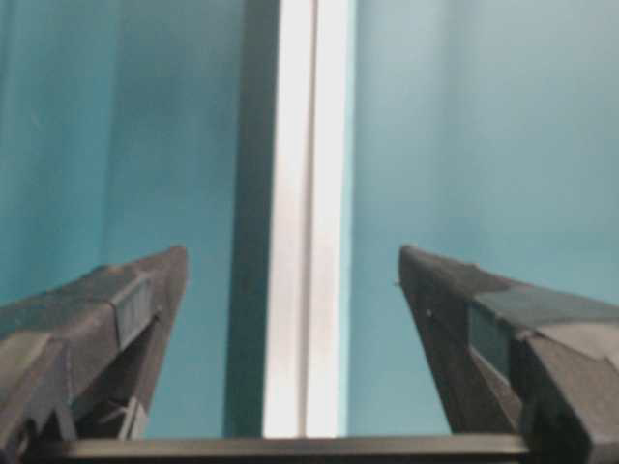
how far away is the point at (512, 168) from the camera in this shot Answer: Measured from the camera, the point at (512, 168) is 33.7 centimetres away.
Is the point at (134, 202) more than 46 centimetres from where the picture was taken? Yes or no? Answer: no
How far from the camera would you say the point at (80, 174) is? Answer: From the viewpoint of this photo, the point at (80, 174) is 34.1 centimetres away.
